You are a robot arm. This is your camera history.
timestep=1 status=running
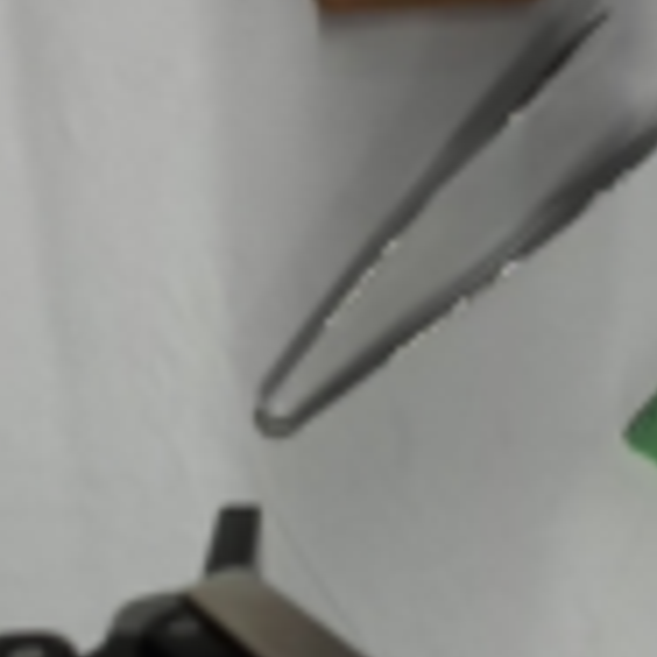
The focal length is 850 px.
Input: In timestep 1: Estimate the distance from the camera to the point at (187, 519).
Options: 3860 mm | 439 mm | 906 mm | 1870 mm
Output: 439 mm
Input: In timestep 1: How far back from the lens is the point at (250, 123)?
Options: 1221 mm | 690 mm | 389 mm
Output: 389 mm
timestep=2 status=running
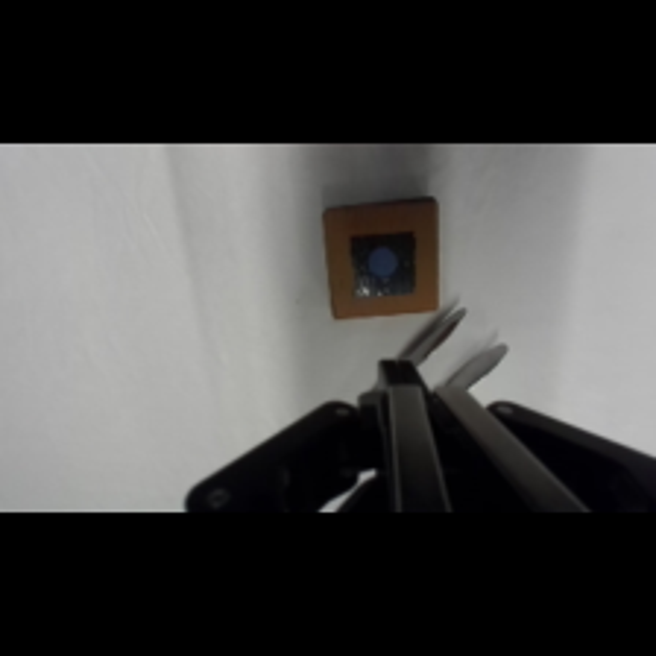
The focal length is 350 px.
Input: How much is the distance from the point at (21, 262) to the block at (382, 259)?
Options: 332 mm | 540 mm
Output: 332 mm
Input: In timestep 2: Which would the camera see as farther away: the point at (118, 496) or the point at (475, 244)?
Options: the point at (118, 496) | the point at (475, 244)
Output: the point at (118, 496)
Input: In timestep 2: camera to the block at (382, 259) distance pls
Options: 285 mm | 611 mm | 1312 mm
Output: 285 mm
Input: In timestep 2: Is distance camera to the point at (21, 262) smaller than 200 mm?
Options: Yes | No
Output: No
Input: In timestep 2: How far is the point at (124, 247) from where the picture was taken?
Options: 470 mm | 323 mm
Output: 323 mm
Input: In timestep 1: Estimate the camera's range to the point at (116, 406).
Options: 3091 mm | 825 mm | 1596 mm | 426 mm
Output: 426 mm
